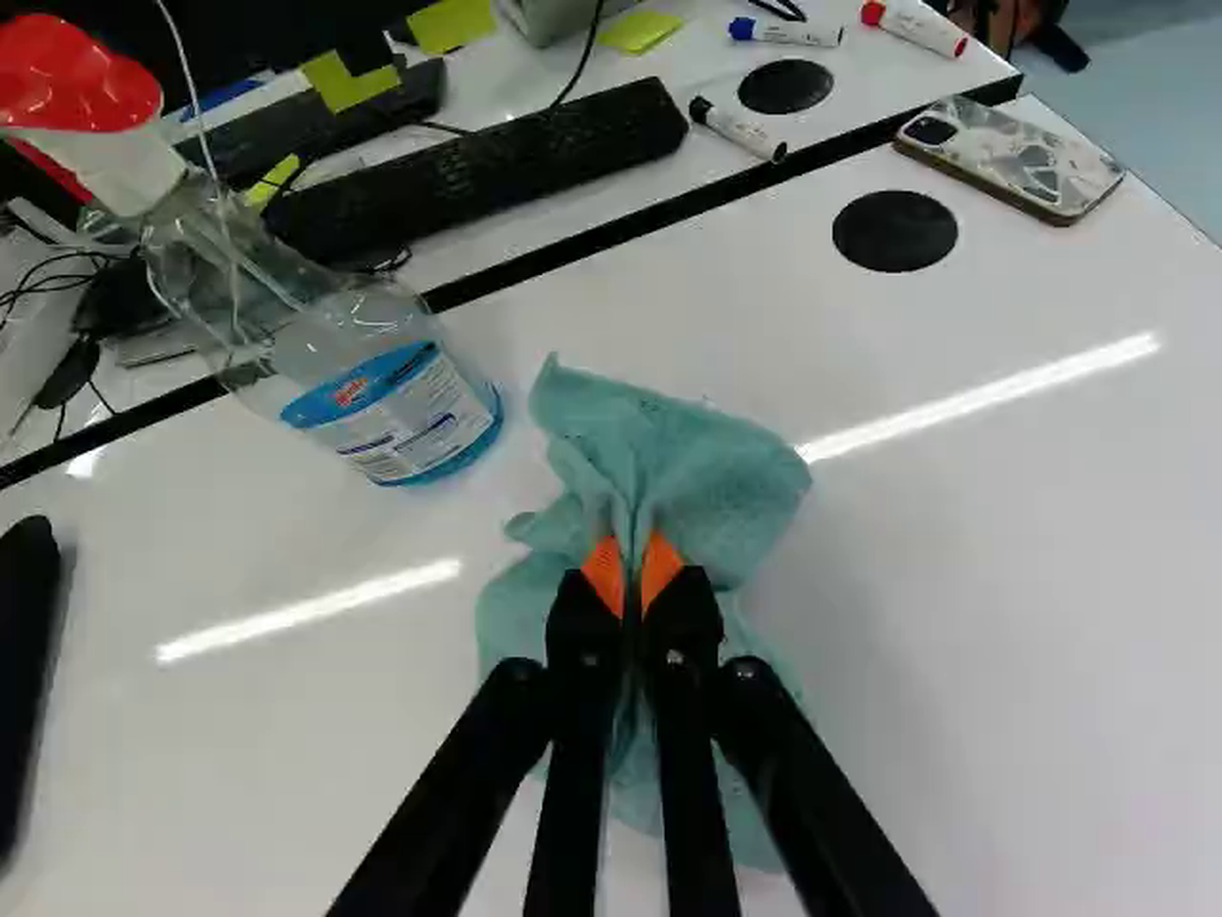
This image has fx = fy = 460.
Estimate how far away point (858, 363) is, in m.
0.321
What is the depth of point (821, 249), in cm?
36.8
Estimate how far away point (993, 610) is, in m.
0.245
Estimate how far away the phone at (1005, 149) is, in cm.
36.8
